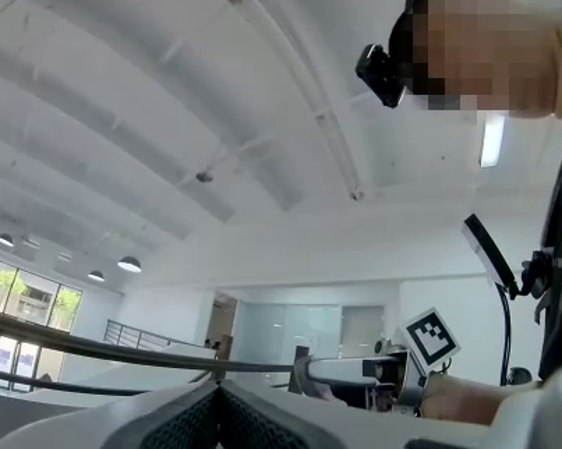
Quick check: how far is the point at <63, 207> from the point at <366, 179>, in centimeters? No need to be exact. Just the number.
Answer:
632
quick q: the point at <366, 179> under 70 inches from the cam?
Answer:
no
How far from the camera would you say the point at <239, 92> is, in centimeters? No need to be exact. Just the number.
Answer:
238
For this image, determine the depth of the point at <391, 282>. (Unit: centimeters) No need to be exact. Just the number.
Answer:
278
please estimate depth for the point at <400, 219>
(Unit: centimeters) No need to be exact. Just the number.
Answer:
308
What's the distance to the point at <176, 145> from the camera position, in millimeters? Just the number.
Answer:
3043
